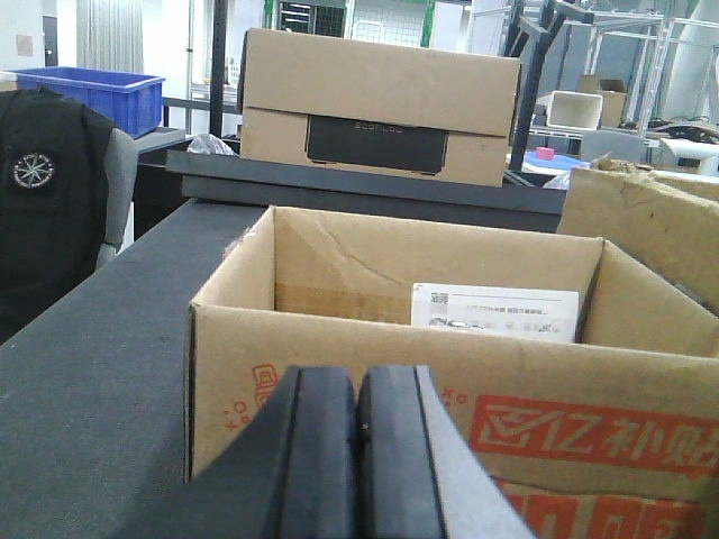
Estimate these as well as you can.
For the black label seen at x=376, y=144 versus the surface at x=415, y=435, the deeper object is the black label seen at x=376, y=144.
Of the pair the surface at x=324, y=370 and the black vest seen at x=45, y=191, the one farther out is the black vest seen at x=45, y=191.
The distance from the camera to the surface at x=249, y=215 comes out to 91 cm.
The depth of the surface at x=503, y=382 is 22 cm.
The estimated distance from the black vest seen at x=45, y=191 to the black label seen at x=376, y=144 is 65 cm.
